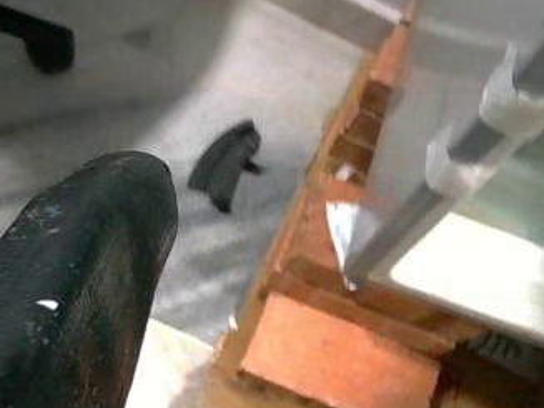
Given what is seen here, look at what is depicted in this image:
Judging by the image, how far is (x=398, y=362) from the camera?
73.3 cm

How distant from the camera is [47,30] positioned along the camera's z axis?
0.83 metres

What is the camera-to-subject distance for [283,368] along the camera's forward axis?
2.345ft

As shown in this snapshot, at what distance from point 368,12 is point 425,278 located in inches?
17.81

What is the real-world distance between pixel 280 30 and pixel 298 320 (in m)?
0.43

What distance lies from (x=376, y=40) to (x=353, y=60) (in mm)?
45

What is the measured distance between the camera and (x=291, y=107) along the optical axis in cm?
90.8

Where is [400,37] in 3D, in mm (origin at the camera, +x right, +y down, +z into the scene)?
(149, -194, 758)

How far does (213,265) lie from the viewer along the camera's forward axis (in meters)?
0.81

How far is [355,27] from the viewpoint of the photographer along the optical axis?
0.93m

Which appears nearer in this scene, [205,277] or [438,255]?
[438,255]

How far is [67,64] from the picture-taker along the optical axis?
2.882ft

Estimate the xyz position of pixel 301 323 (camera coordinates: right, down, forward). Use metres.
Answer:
(0.033, 0.128, 0.734)

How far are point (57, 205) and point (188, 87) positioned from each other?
0.84 m

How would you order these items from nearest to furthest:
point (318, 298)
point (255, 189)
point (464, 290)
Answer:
point (464, 290), point (318, 298), point (255, 189)

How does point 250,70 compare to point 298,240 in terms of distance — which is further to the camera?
point 250,70

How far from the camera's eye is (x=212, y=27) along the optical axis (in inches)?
36.66

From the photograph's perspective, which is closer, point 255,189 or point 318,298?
point 318,298

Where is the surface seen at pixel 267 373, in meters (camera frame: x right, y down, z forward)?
(-0.004, 0.174, 0.711)

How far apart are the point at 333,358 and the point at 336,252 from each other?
5.91 inches

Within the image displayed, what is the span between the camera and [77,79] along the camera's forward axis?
883 mm

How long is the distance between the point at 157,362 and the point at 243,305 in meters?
0.11

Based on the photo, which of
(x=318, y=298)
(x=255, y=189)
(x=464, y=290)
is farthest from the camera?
(x=255, y=189)
